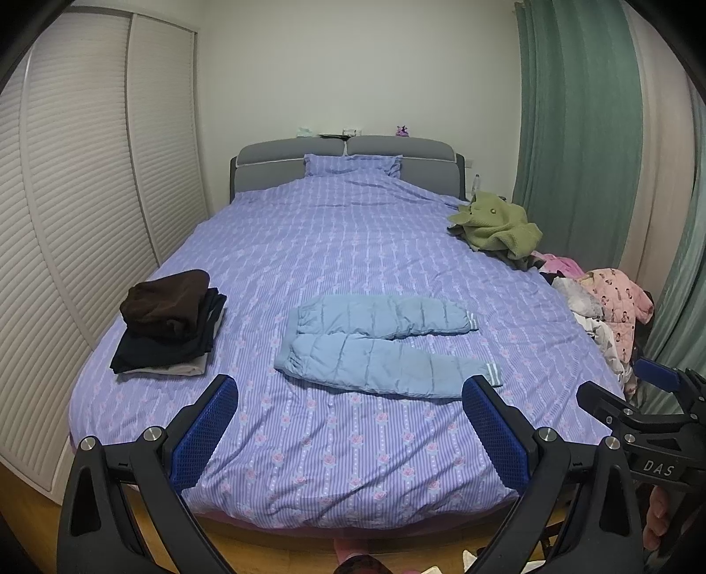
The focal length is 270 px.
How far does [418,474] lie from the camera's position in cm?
41.4

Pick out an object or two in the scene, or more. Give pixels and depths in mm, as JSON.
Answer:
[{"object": "bed", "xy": [353, 446], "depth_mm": 467}, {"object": "olive garment", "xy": [497, 225], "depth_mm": 1062}]

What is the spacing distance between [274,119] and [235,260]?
1669mm

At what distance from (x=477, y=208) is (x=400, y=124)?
1263mm

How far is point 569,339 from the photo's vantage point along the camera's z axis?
653 millimetres

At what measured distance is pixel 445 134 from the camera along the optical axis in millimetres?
1908

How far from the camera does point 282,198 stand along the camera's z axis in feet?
5.25

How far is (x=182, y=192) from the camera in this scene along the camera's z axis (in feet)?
6.01

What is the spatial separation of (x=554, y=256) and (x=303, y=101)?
7.771 feet

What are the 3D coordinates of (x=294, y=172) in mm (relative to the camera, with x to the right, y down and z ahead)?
(-410, -965, 1845)

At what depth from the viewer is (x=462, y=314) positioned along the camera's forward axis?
0.71 metres

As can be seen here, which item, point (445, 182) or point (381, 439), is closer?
point (381, 439)

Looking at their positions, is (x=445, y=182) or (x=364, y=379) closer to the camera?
(x=364, y=379)

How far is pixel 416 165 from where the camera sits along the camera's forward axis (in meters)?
1.82

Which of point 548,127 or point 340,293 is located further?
point 548,127

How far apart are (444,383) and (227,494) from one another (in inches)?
20.02

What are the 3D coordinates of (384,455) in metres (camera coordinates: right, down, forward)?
(0.067, 0.291, 0.453)

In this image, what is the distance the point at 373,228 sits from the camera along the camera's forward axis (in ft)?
4.00
